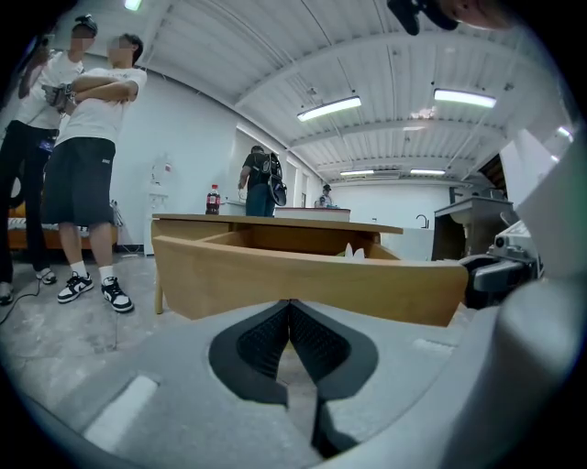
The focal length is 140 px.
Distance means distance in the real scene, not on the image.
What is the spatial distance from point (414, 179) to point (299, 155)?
4.260m

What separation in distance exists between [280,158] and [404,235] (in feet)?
11.595

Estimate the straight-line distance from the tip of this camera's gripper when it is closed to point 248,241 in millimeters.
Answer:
320

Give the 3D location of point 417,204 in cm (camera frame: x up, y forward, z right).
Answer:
(98.4, 389.9, 453.0)

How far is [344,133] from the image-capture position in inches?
107.35

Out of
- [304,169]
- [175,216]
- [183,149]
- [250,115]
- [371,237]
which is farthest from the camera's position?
[304,169]

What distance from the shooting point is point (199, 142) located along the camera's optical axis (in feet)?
5.902

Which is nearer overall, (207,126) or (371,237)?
(371,237)

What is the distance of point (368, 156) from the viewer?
3.810 metres

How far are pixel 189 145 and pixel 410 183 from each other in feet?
21.116

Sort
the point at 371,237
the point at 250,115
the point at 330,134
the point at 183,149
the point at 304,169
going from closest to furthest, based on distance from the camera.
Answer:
the point at 371,237 → the point at 183,149 → the point at 250,115 → the point at 330,134 → the point at 304,169

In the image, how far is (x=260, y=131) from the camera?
2899 millimetres

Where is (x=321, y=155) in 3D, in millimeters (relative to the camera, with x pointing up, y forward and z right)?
(2565, 4210, 1005)

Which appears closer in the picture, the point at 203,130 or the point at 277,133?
the point at 203,130

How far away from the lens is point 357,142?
3.229 m

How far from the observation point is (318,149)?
3918 mm

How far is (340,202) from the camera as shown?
214.42 inches

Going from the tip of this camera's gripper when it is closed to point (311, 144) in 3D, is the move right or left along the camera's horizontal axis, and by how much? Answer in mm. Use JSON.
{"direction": "right", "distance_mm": 532}

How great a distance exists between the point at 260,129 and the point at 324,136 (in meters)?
1.573

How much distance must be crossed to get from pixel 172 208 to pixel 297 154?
363.7cm

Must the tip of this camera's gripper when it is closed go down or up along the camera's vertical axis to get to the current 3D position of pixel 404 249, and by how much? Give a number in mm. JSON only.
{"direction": "down", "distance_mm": 194}

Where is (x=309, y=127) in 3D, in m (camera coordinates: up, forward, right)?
(2.582, 2.930, 0.452)

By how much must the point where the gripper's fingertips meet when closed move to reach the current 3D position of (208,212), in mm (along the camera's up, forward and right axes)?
(146, 468, -386)

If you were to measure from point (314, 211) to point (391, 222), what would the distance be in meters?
5.320

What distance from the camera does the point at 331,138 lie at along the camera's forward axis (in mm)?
2991

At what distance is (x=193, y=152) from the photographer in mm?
1750

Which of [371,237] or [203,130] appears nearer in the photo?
[371,237]
